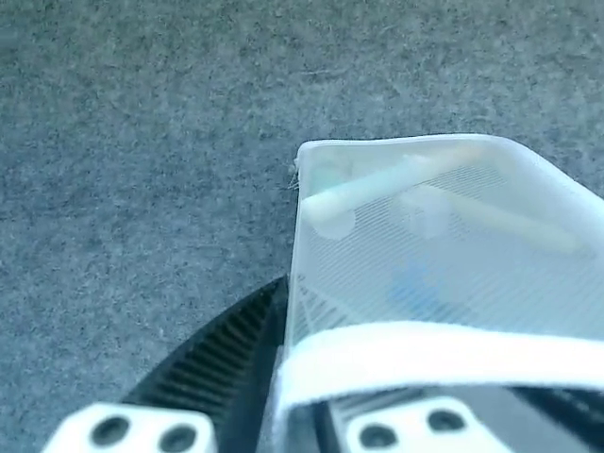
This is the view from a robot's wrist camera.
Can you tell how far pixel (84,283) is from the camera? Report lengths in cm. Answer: 27.3cm
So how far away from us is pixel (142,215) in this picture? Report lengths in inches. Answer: 10.8in
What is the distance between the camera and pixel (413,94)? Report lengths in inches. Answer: 10.8in
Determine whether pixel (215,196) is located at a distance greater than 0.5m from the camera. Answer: No
